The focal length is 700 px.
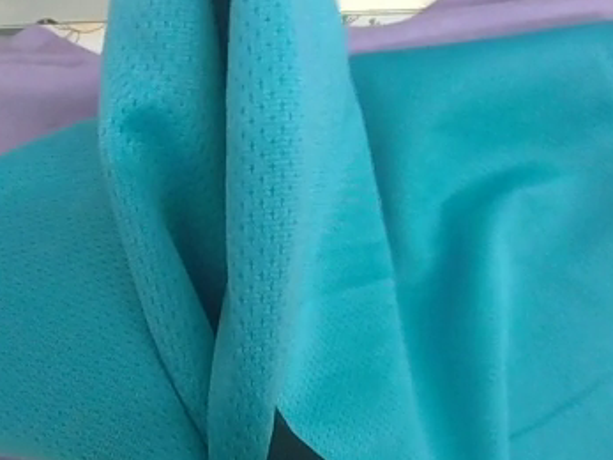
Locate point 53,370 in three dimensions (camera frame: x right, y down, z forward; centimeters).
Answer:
(-3.3, 1.8, 8.7)

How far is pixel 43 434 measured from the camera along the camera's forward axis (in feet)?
0.29

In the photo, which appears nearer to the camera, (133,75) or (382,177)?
(133,75)

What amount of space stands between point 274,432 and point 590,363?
134mm

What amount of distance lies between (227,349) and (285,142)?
2.7 cm

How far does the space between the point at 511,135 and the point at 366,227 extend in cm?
5.4

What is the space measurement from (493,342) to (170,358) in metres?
0.13

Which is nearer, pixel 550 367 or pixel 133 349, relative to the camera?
pixel 133 349

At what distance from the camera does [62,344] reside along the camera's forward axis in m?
0.09

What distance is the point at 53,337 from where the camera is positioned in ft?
0.29

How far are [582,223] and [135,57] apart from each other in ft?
0.51

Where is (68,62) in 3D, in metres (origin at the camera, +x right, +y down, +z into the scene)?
(-0.082, -0.057, 0.237)

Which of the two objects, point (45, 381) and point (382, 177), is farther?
point (382, 177)

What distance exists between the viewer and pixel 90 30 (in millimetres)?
267

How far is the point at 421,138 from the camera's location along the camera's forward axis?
200 millimetres

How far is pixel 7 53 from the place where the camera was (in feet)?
0.79

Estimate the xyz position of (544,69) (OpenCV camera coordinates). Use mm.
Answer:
(65, -43, 203)

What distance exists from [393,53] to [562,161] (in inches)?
2.21

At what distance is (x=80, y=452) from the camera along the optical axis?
0.284ft

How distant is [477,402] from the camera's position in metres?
0.19

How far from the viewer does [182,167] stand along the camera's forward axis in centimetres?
8.9
